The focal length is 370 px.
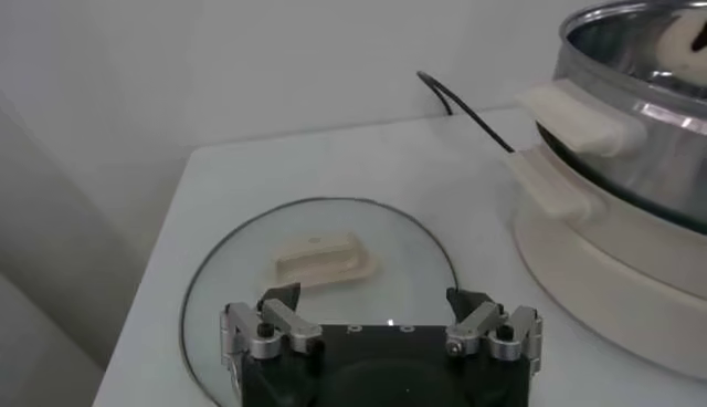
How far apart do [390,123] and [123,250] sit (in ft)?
1.802

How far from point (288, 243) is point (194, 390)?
0.142 m

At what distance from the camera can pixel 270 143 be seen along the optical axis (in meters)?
0.599

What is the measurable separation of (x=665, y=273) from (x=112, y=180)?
712 mm

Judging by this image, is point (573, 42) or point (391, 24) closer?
point (573, 42)

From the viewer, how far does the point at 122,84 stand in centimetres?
51.7

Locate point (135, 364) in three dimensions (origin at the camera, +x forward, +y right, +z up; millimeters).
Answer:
(315, -190, -135)

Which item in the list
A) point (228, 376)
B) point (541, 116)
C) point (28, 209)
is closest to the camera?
point (541, 116)

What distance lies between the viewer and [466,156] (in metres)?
0.542

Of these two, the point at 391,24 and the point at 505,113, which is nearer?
the point at 391,24

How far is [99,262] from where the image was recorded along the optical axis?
0.687 m

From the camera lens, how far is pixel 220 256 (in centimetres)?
40.6

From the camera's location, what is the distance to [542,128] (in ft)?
0.994

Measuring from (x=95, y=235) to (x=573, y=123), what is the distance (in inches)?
29.30

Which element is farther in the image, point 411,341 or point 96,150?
point 96,150

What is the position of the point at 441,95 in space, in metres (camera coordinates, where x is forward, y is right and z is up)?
(0.621, 0.149, 0.194)

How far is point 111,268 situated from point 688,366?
0.836 m

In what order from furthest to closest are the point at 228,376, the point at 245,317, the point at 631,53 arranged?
the point at 631,53, the point at 228,376, the point at 245,317

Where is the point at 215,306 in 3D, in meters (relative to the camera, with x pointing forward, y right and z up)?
(0.354, -0.134, -0.095)

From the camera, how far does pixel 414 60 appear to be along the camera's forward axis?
0.576 metres

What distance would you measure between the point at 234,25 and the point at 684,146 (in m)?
0.507

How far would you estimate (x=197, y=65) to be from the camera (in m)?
0.521

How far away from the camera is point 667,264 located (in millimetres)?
241
